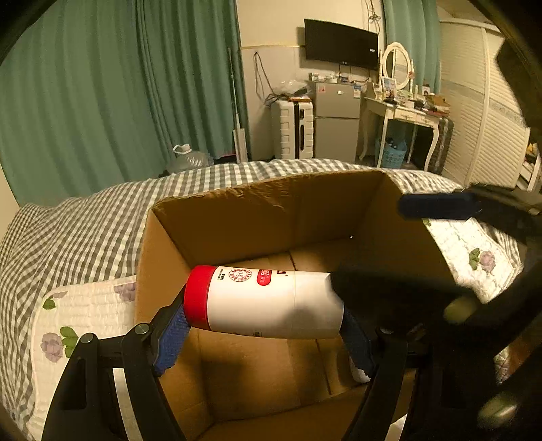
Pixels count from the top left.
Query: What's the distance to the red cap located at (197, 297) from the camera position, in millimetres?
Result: Close to 90 millimetres.
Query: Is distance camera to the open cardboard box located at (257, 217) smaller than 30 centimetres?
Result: yes
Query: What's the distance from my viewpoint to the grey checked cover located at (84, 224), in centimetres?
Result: It's about 29.8 centimetres away.
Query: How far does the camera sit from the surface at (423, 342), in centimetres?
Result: I'd say 5.6 centimetres.
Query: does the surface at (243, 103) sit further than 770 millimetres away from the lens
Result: yes
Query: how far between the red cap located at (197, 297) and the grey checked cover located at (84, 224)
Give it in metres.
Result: The distance is about 0.385 metres.
